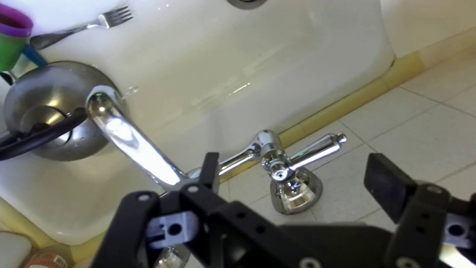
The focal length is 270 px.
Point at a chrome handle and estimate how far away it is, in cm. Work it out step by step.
Position in the image: (328, 144)
Endpoints: (289, 167), (345, 135)
Size in pixels = sqrt((345 - 289)^2 + (167 - 135)^2) = 64 px
Physical size ≈ 6.1 cm
Distance = focal length * physical size / size in pixels = 270 * 6.1 / 64 = 25.7 cm
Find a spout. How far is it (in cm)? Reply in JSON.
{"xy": [123, 133], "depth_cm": 23.2}
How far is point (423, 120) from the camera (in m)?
0.355
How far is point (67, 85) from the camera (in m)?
0.489
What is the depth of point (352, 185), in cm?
33.0
